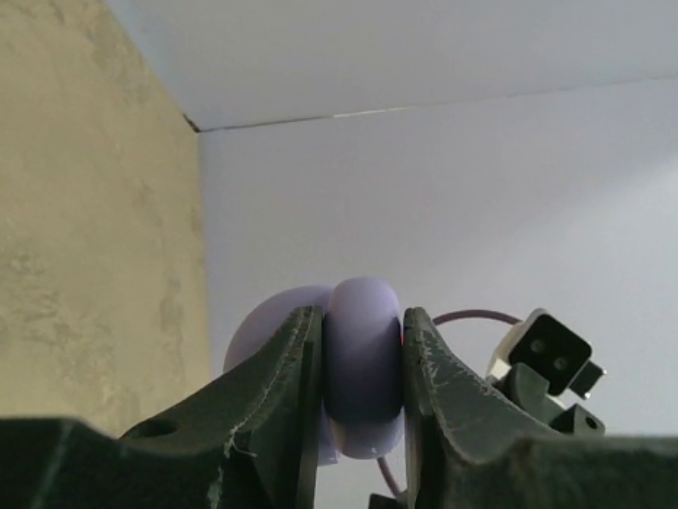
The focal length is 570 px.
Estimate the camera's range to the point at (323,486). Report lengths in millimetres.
Roughly 798 mm from the viewpoint.
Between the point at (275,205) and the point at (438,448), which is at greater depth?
The point at (275,205) is further.
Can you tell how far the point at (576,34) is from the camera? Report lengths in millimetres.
The depth is 760 mm.
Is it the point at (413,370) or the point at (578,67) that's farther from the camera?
The point at (578,67), I'd say.
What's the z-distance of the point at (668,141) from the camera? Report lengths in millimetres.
Maybe 893 mm.
